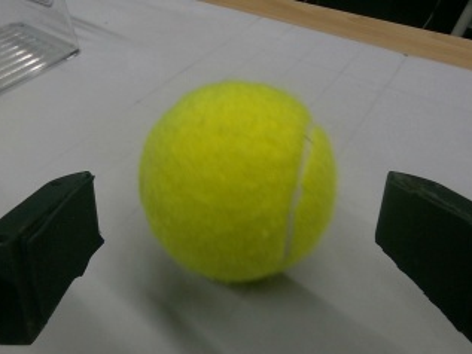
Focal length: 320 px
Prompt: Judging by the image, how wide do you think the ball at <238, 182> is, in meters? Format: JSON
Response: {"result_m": 0.060}

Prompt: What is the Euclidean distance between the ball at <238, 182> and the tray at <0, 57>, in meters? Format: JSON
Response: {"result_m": 0.248}

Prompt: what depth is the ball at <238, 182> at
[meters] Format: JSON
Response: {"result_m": 0.083}

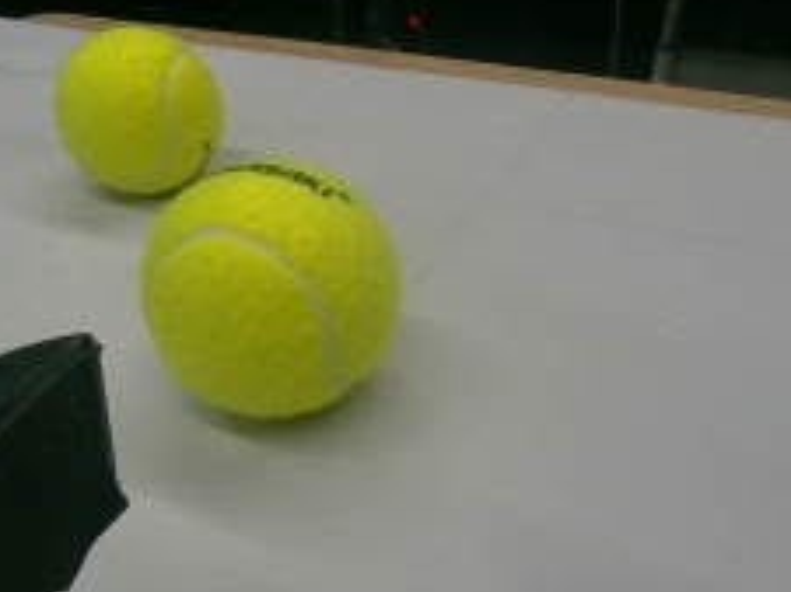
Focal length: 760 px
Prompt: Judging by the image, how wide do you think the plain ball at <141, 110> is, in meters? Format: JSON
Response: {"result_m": 0.061}

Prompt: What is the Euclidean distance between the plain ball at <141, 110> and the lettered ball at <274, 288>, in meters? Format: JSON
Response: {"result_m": 0.154}

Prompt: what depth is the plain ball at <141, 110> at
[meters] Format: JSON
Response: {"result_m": 0.285}

